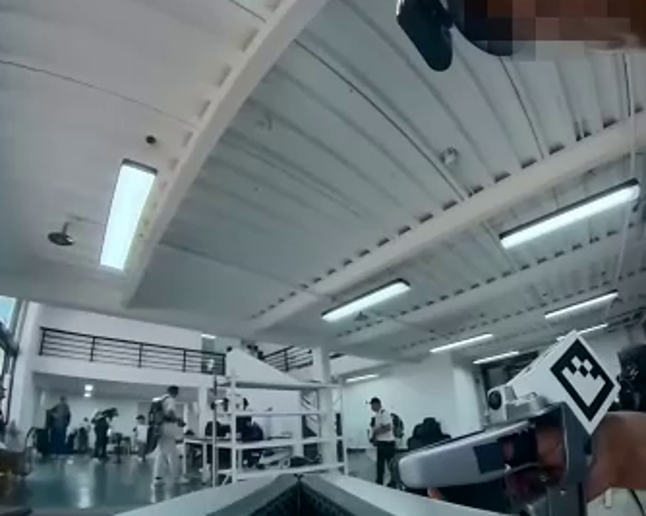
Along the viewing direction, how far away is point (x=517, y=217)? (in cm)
268.1 cm
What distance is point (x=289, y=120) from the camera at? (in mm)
1757 mm
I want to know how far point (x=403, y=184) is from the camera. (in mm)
2291 mm
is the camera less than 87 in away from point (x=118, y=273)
no
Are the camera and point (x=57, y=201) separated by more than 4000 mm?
no
